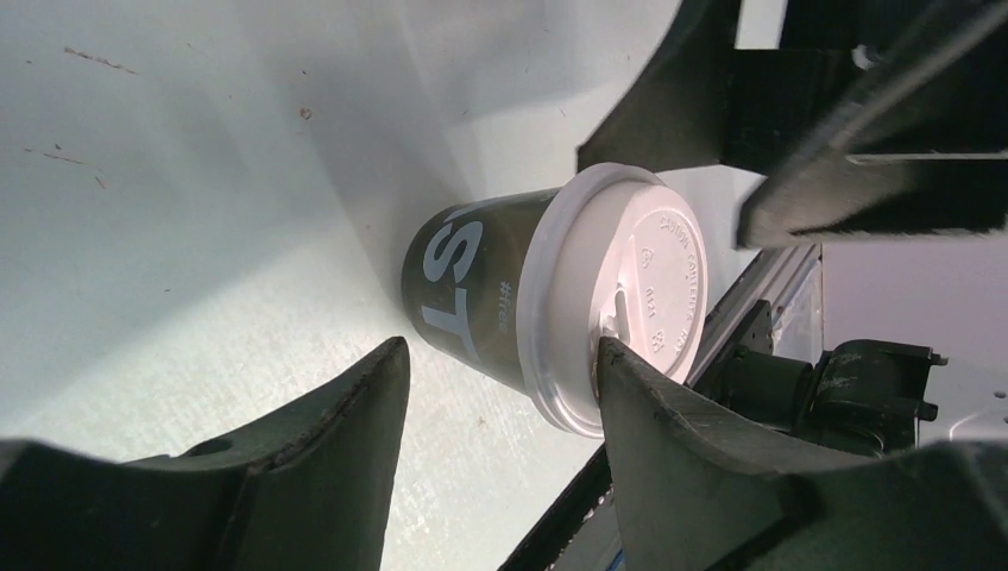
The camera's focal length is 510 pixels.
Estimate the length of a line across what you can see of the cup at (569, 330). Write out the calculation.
Physical size ≈ 8.2 cm
Edge pixels: (530, 193), (601, 437)
Apparent size = sqrt((601 - 530)^2 + (437 - 193)^2) = 254 px
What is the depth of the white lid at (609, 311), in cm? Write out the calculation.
Physical size ≈ 8.2 cm
Edge pixels: (583, 435), (640, 169)
Apparent size = sqrt((640 - 583)^2 + (435 - 169)^2) = 272 px
Distance = focal length * physical size / apparent size = 510 * 8.2 / 272 = 15.4 cm
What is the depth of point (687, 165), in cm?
22.7
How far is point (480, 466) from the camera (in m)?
0.26
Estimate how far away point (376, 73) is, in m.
0.20
